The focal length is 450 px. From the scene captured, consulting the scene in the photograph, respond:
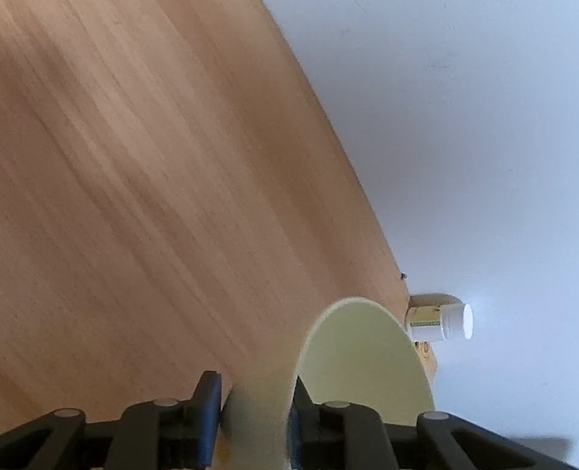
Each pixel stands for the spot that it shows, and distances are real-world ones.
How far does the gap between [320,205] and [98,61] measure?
0.21 meters

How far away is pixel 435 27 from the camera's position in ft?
1.03

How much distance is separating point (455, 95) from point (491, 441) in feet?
1.06

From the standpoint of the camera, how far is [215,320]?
10.53 inches

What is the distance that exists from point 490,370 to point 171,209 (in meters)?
0.47

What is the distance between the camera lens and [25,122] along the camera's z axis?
18.4cm

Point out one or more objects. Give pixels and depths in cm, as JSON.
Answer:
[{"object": "pale green bowl", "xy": [350, 374], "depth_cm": 19.1}, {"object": "white wall", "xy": [527, 70], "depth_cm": 30.3}, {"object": "small white-capped bottle", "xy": [445, 322], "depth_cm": 46.4}, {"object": "wooden table", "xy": [10, 131], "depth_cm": 17.7}]

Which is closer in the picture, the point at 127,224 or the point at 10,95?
the point at 10,95

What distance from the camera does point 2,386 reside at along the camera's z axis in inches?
6.24

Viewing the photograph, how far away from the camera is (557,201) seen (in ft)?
1.18

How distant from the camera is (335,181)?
403 mm

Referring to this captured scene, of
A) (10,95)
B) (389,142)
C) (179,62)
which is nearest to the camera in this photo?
(10,95)

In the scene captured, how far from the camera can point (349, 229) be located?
0.41m

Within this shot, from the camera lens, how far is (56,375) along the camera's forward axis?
18.1cm

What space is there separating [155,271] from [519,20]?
30.5cm

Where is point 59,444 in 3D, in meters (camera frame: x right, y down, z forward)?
(-0.042, 0.039, 0.071)

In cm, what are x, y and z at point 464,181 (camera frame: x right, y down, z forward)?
(15.8, -5.0, 39.2)

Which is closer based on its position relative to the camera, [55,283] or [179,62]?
[55,283]
